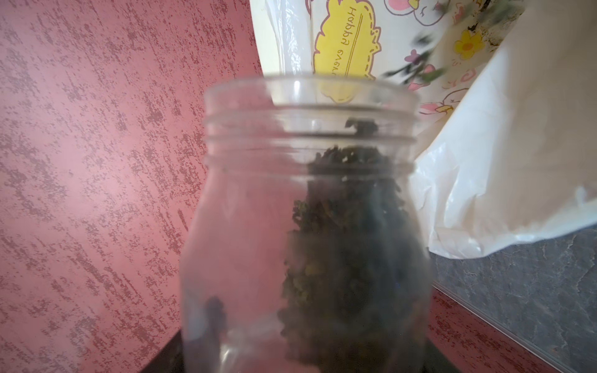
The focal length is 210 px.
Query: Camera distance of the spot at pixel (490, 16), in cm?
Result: 22.9
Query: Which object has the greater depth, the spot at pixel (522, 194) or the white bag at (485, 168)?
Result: white bag at (485, 168)
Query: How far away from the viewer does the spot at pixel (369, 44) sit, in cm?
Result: 22.0
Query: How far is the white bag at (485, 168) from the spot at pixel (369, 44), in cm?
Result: 17.4
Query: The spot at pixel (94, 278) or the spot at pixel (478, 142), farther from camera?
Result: spot at pixel (94, 278)
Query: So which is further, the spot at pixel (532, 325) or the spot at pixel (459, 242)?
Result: spot at pixel (532, 325)
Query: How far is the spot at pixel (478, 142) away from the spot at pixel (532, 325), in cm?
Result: 47.8
